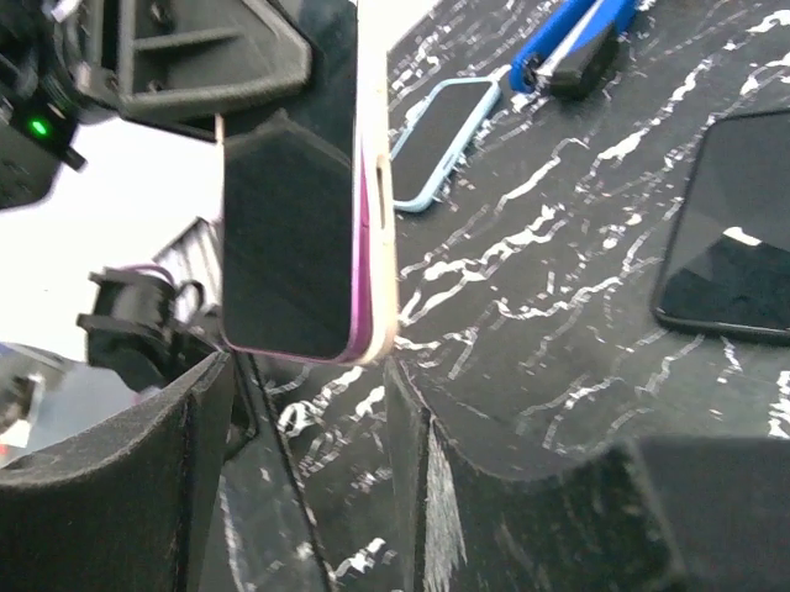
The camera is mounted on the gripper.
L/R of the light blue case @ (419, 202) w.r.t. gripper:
right
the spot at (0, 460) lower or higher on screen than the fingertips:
lower
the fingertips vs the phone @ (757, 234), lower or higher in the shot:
lower
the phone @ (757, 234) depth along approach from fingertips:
12.9 cm
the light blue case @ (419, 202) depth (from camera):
47.7 cm
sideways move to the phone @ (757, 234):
24.1 cm to the right
